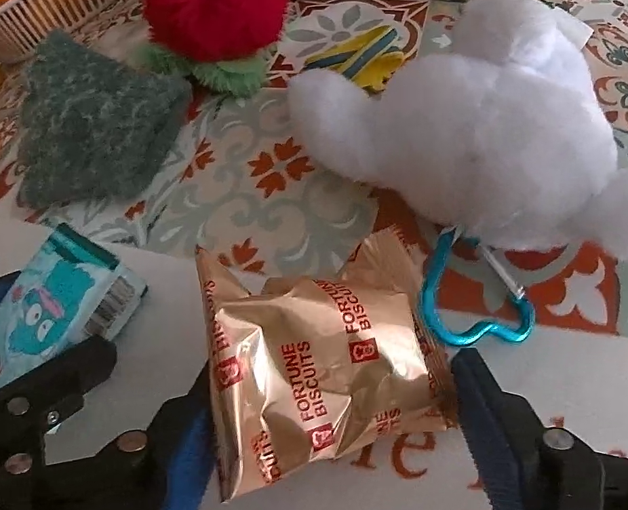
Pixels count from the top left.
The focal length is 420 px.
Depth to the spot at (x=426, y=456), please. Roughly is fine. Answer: About 11 cm.
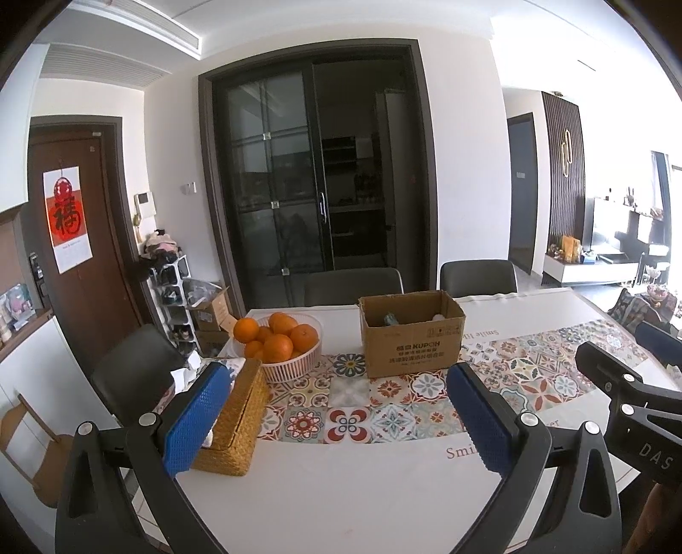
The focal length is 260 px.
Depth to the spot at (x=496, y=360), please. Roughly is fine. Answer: About 59 cm.
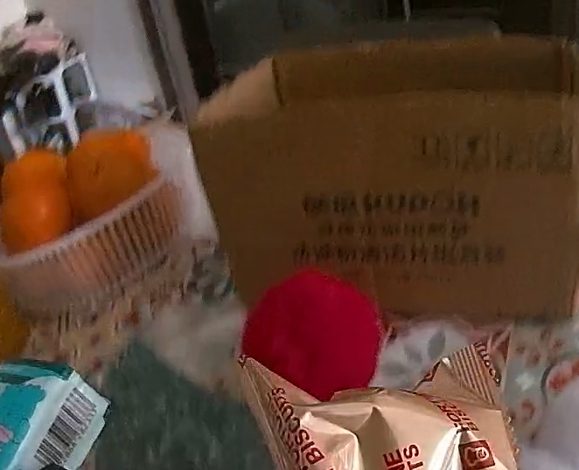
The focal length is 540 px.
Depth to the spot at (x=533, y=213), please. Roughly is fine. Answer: About 27 cm.
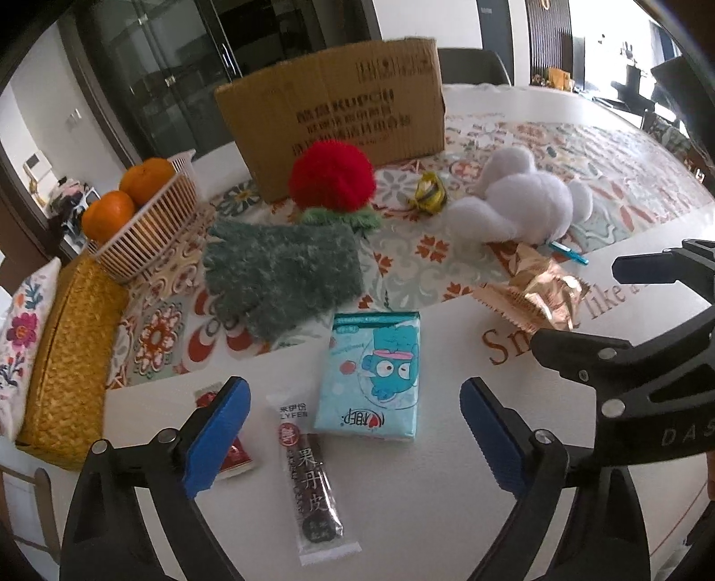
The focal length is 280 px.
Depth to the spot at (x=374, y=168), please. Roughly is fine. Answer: About 29 cm.
